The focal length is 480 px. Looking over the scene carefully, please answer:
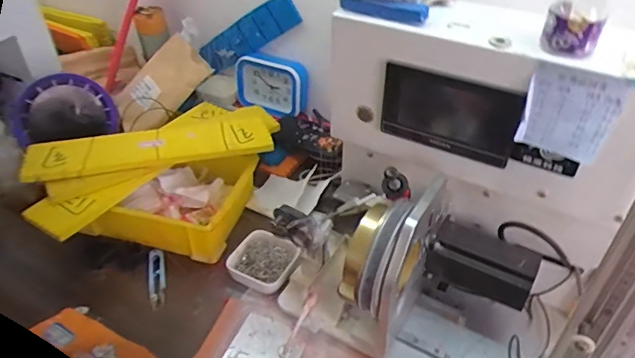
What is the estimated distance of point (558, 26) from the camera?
39.7 centimetres

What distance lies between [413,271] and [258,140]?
0.324m

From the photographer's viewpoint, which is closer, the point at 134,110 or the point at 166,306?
the point at 166,306

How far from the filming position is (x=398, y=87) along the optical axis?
1.645ft

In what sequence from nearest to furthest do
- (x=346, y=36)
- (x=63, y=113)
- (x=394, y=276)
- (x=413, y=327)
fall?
(x=394, y=276), (x=346, y=36), (x=413, y=327), (x=63, y=113)

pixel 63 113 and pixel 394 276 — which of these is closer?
pixel 394 276

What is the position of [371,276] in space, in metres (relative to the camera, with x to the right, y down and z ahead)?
(0.051, 0.091, 0.447)

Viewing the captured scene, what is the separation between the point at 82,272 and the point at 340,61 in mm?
446

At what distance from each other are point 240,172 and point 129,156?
0.533 feet

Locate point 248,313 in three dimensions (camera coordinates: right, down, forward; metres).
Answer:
(-0.088, 0.170, 0.606)

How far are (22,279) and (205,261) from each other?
9.12 inches

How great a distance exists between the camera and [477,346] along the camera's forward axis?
1.825 feet

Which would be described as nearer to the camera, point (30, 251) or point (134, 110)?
point (30, 251)

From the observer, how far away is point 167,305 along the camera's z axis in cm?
61.9

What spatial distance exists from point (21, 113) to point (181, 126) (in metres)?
0.232

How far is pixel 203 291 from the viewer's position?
62.5 centimetres

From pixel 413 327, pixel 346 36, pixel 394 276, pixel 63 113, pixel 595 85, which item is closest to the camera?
pixel 595 85

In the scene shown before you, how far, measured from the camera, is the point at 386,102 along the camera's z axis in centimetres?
51.1

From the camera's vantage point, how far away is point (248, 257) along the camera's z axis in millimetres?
647

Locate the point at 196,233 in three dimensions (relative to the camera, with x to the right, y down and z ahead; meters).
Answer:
(-0.157, 0.071, 0.623)

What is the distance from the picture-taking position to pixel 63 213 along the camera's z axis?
2.039 feet

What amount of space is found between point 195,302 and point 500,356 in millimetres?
371

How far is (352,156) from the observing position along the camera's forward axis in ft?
2.102
